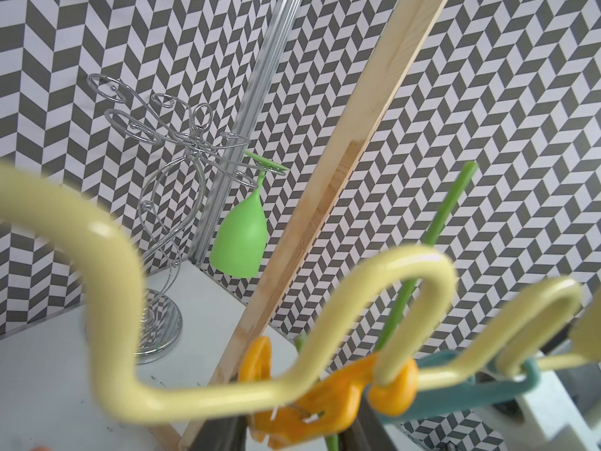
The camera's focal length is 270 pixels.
<question>How far do the arm's fingertips sit from the wavy bar at 101,234?
(A) 29.6 centimetres (B) 8.1 centimetres (C) 15.5 centimetres</question>
<answer>(B) 8.1 centimetres</answer>
<question>Which direction and how far sideways to align the fingertips with the orange clothespin at 325,402?</question>
<answer>right: 1.3 centimetres</answer>
<question>How far away does the orange clothespin at 325,402 sit from the point where this was shot?
(A) 11.8 centimetres (B) 7.3 centimetres</question>
<answer>(B) 7.3 centimetres</answer>
